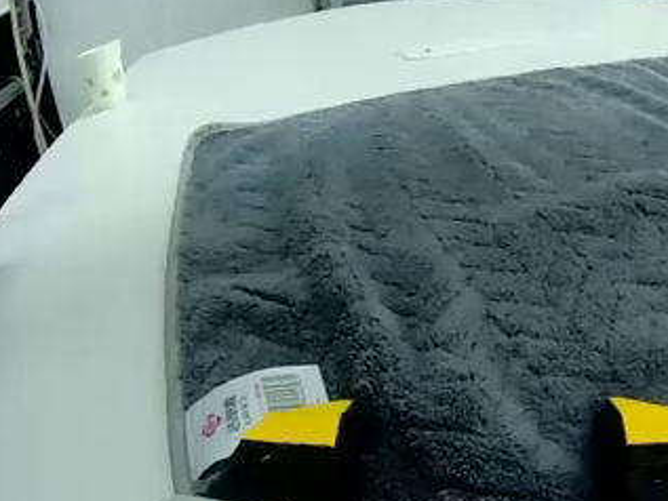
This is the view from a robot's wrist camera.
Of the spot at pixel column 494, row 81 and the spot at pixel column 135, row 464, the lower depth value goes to the spot at pixel column 135, row 464.
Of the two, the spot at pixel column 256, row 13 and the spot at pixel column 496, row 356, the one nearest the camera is the spot at pixel column 496, row 356.
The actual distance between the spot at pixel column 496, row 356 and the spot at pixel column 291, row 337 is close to 7.3 cm.
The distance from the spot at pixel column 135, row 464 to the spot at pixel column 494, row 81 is 36.6 cm.
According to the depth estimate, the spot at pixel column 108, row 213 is 28.7 cm from the camera.
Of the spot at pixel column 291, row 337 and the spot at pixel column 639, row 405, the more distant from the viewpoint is the spot at pixel column 291, row 337.
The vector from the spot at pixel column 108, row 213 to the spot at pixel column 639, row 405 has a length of 31.4 cm.
